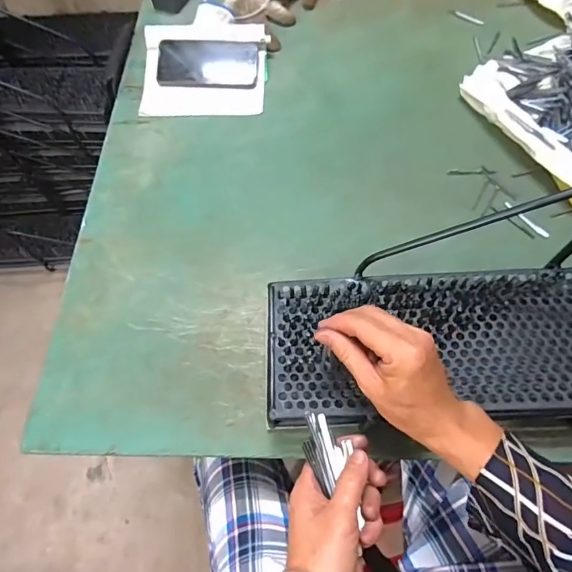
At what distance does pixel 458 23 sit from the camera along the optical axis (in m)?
0.733

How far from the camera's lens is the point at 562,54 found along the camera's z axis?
26.16 inches

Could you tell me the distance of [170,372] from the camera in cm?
47.7

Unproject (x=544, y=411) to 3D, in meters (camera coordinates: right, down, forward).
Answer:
(0.234, 0.113, 0.381)

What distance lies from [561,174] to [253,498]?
56.6cm

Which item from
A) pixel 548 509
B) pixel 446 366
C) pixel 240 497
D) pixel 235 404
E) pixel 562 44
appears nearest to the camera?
pixel 548 509

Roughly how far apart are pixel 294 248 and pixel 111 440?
0.317 m

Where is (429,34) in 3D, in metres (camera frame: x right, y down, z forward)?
(0.245, -0.430, 0.721)

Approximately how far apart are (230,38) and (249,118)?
164mm

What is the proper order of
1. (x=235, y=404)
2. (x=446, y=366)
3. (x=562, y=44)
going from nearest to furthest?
(x=446, y=366)
(x=235, y=404)
(x=562, y=44)

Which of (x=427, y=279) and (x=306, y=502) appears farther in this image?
(x=427, y=279)

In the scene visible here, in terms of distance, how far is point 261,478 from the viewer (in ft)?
1.739

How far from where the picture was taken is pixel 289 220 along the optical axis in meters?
0.597

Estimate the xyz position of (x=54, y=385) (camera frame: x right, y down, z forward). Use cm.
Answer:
(-26.1, 11.2, 47.4)

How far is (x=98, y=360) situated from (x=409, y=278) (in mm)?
361

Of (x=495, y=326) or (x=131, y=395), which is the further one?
(x=131, y=395)

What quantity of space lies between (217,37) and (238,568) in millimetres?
774

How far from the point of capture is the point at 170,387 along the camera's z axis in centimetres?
46.9

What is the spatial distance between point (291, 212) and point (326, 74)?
0.879 feet

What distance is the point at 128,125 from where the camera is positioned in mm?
671

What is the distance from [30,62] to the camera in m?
1.031

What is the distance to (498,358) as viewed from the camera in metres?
0.406

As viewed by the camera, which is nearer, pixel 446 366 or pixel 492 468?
pixel 492 468
